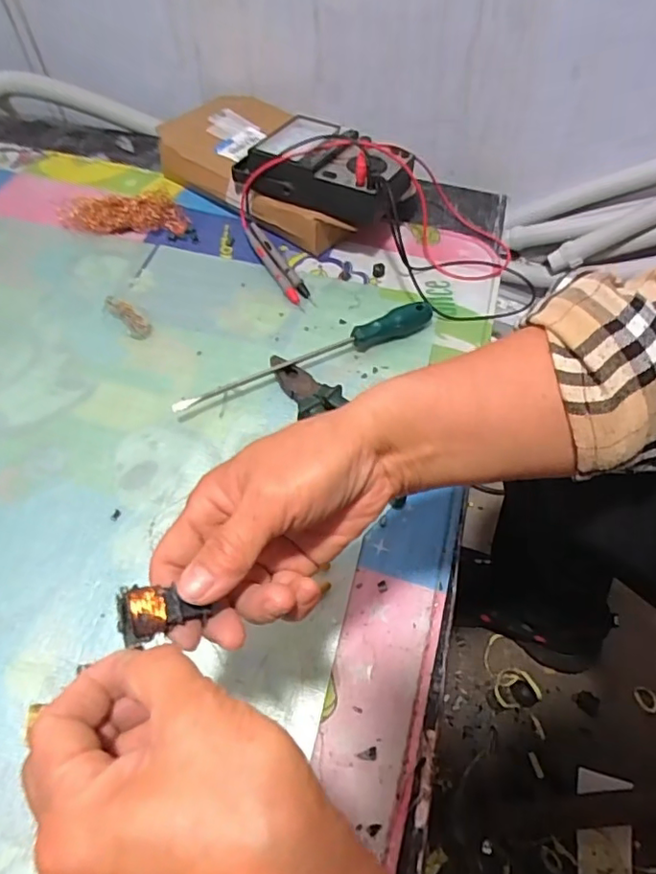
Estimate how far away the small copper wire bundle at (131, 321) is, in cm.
60.8
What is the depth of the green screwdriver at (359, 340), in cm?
57.7
